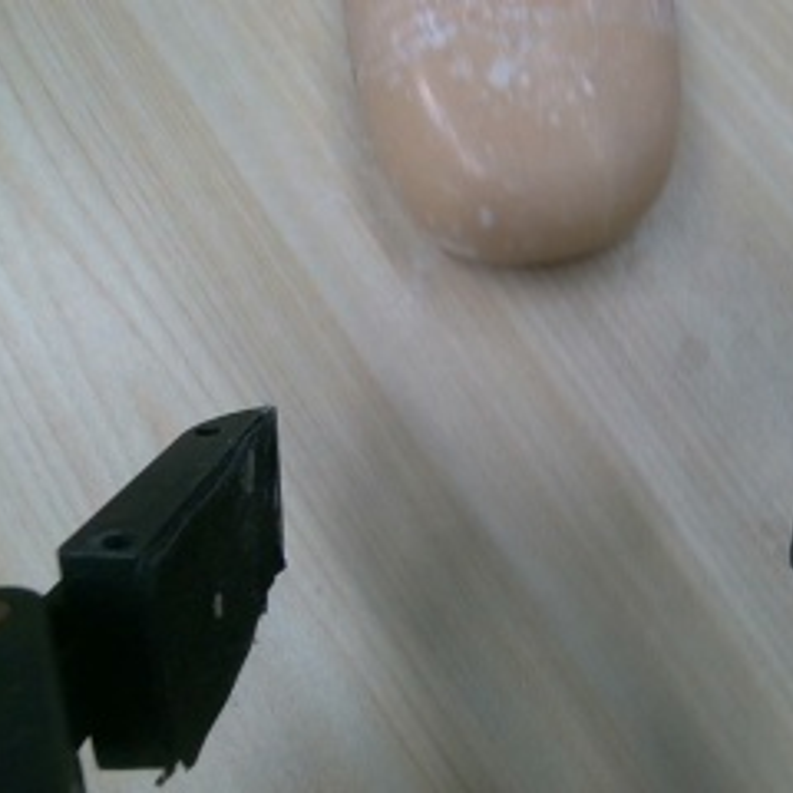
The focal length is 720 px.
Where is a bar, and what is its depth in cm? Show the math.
Pixel: (513, 113)
Opposite edges: (368, 133), (675, 133)
Size in the image = 675 − 368 = 307 px
Physical size ≈ 5.3 cm
Distance from the camera = focal length × physical size ÷ size in the image = 720 × 5.3 ÷ 307 = 12.4 cm
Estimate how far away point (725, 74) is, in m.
0.15
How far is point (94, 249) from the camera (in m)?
0.14
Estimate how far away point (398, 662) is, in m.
0.13
